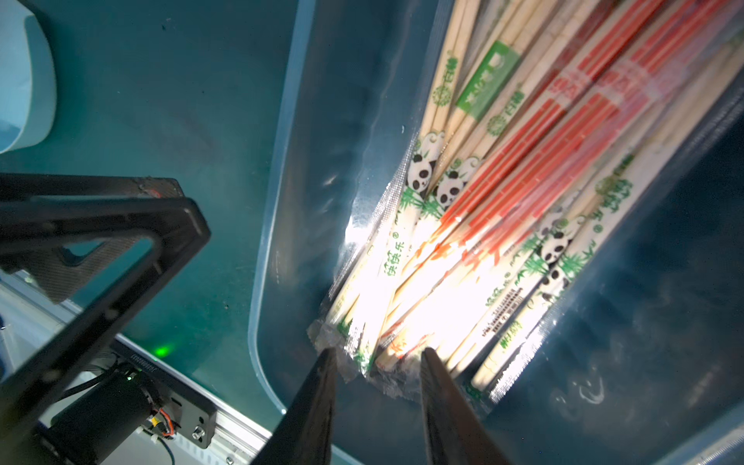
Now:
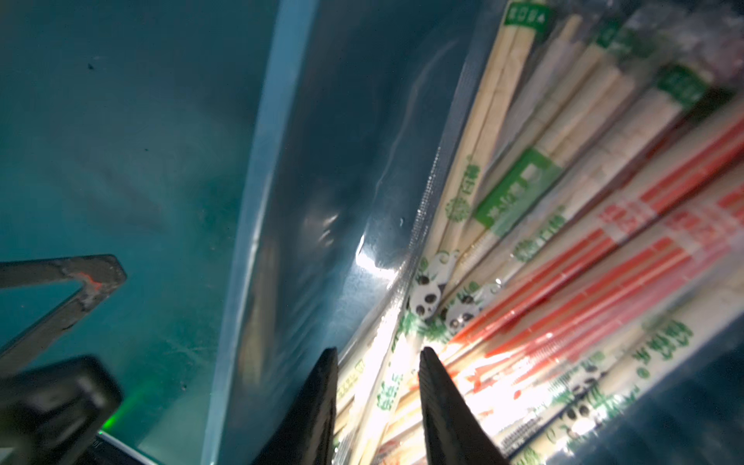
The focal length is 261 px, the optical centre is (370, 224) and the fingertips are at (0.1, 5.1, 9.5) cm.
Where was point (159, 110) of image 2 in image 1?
[215, 58]
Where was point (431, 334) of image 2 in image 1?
[427, 210]
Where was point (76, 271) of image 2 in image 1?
[149, 188]
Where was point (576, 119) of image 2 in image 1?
[528, 12]
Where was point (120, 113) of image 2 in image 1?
[185, 64]
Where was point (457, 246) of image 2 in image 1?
[442, 127]
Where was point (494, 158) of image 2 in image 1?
[469, 51]
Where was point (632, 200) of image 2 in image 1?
[572, 71]
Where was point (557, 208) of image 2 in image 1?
[516, 85]
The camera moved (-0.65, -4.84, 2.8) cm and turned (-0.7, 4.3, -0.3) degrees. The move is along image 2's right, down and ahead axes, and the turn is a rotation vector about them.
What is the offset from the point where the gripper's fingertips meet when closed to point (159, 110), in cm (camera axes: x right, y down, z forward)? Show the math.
Same point in image 1: (215, 58)
Lens distortion: small, but non-square pixels can throw off triangulation
Depth by eye: about 12.8 cm
Right of the camera: about -10.4 cm
Down from the camera: about -5.2 cm
Offset = (right, down, depth) - fingertips = (-10.4, -5.2, 12.8) - (0.1, 5.1, 9.5) = (-10.5, -10.3, 3.3) cm
If I closed now, would that point be between the fingertips? no
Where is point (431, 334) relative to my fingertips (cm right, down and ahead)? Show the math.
Same point in image 1: (427, 210)
Lens distortion: small
With the camera's turn undone = (427, 210) rotated by (0.7, -4.3, 0.3) degrees = (407, 207)
Disparity in y = 207 - 334 = -127 px
Pixels from centre = 207 - 224 = -17 px
Depth = (focal length * move down - pixels from centre * move ahead) / disparity = (261 * (-4.84) - (-17) * 2.8) / (-127) = (-1263.24 - (-47.6)) / (-127) = -1215.64 / (-127) = 9.6 cm
Right of the camera: about 2.2 cm
Down from the camera: about 3.7 cm
Offset = (right, down, depth) - fingertips = (2.2, 3.7, 9.6) - (0.1, 5.1, 9.5) = (2.1, -1.4, 0.1) cm
If I closed now, would that point be between the fingertips? maybe
